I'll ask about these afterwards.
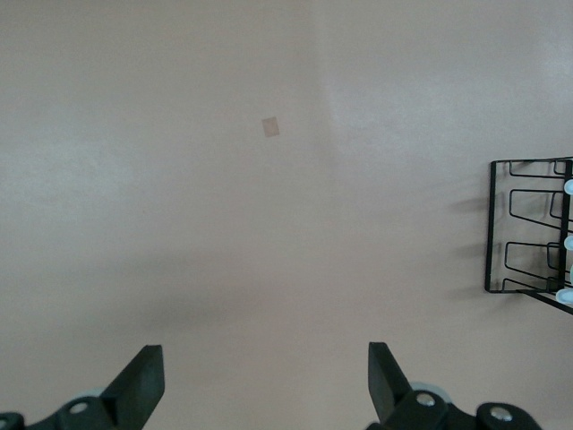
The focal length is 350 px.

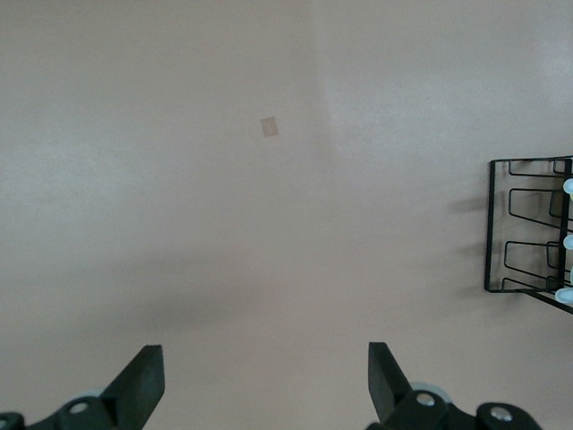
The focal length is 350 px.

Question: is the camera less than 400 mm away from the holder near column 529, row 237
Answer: No

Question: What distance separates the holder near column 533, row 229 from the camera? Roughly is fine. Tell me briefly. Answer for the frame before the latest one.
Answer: About 589 mm from the camera.

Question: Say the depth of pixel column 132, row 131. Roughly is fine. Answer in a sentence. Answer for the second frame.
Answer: Its depth is about 564 mm.

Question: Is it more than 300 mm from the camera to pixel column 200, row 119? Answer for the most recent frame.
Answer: Yes

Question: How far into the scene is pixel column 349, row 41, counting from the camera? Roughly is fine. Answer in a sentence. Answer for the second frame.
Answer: Its depth is about 553 mm.

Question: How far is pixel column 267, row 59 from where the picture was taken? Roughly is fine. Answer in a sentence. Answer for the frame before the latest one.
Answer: That's 556 mm.

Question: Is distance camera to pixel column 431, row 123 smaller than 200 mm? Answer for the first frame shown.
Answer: No

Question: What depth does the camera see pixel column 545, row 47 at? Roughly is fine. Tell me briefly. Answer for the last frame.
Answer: About 558 mm from the camera.

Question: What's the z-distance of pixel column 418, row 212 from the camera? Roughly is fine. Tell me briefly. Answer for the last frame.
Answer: About 583 mm from the camera.

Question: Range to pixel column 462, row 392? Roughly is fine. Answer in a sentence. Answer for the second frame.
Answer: I'd say 618 mm.

